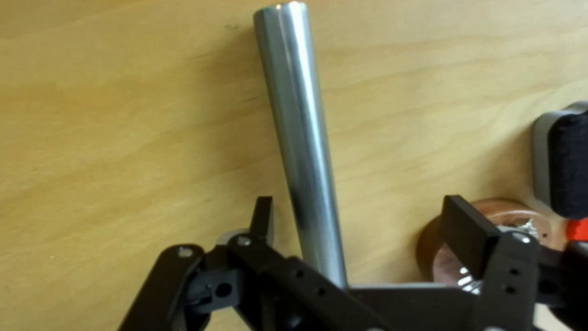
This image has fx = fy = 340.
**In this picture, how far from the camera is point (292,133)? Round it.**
The distance between the camera and point (292,133) comes out to 0.13 m.

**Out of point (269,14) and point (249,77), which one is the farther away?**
Looking at point (269,14) and point (249,77), the one further back is point (249,77).

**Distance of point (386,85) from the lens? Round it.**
Along the camera's viewing axis, point (386,85) is 0.16 m out.

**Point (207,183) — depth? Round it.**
The camera sees point (207,183) at a depth of 0.16 m.

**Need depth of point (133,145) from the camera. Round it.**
The camera sees point (133,145) at a depth of 0.15 m.

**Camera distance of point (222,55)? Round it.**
From where the picture was taken, point (222,55) is about 0.14 m away.

